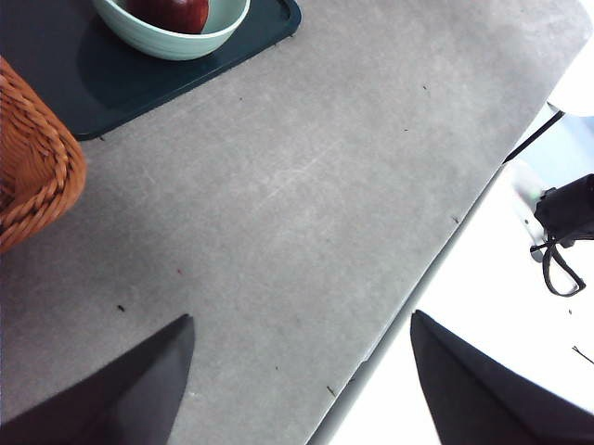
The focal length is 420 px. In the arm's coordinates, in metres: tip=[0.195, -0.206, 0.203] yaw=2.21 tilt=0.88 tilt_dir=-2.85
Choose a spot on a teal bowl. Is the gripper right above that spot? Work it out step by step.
Teal bowl: at (177, 34)
Going straight down, the gripper lands at: (201, 383)
Gap right in the image ≈ -0.050 m
Gap up in the image ≈ 0.219 m
Image right, in the arm's axes = (cos(yaw), sin(yaw)) = (cos(2.21), sin(2.21)) = (-0.597, 0.803)
Image up, in the arm's axes = (-sin(yaw), cos(yaw)) = (-0.803, -0.597)
Move = gap right · image right + gap up · image up = -0.050 · (-0.597, 0.803) + 0.219 · (-0.803, -0.597) = (-0.146, -0.171) m
New position = tip + move = (0.195, -0.206) + (-0.146, -0.171) = (0.049, -0.377) m
Length of the move = √((-0.146)² + (-0.171)²) = 0.225 m
Lined up (within 0.02 m)? 0.225 ≥ 0.02, so no
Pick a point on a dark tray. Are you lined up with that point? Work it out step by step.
Dark tray: at (122, 78)
Going straight down, the gripper lands at: (201, 383)
Gap right in the image ≈ -0.084 m
Gap up in the image ≈ 0.213 m
Image right, in the arm's axes = (cos(yaw), sin(yaw)) = (cos(2.21), sin(2.21)) = (-0.597, 0.803)
Image up, in the arm's axes = (-sin(yaw), cos(yaw)) = (-0.803, -0.597)
Move = gap right · image right + gap up · image up = -0.084 · (-0.597, 0.803) + 0.213 · (-0.803, -0.597) = (-0.121, -0.195) m
New position = tip + move = (0.195, -0.206) + (-0.121, -0.195) = (0.074, -0.401) m
Length of the move = √((-0.121)² + (-0.195)²) = 0.229 m
Lined up (within 0.02 m)? 0.229 ≥ 0.02, so no
